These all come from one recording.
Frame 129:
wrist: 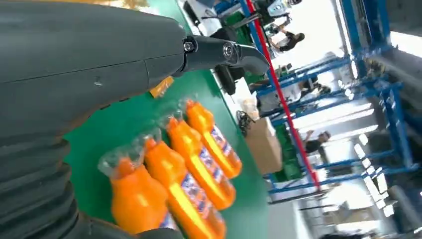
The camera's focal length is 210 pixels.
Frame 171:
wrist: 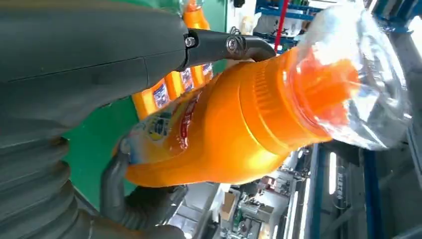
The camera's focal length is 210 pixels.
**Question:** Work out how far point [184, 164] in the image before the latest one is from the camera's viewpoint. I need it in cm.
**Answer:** The camera is 41.0cm from point [184, 164] in the image before the latest one.

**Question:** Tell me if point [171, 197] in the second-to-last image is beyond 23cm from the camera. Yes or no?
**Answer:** yes

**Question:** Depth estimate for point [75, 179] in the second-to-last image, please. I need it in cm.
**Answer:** Approximately 29.1cm.

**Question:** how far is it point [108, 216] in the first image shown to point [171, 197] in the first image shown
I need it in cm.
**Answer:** ~10.7cm

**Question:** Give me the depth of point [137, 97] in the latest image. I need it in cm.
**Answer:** Roughly 38.2cm from the viewpoint.

